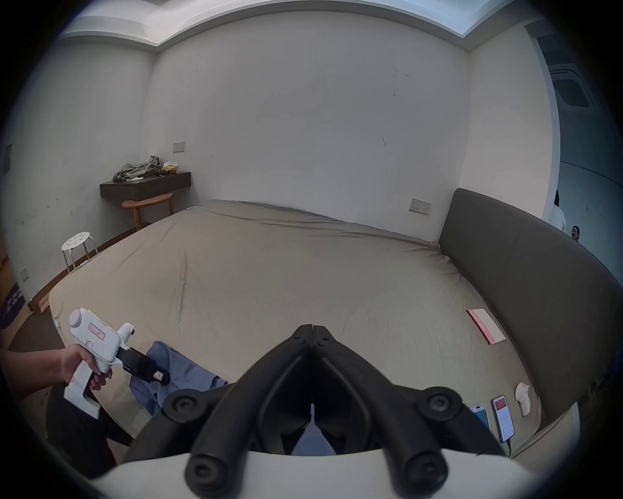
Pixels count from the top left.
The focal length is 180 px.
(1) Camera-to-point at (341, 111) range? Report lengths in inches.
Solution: 41.4 inches.
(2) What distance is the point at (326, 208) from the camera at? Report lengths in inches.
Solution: 54.6 inches.
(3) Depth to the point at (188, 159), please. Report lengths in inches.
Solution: 53.3 inches.
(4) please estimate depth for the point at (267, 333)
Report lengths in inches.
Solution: 17.3 inches.
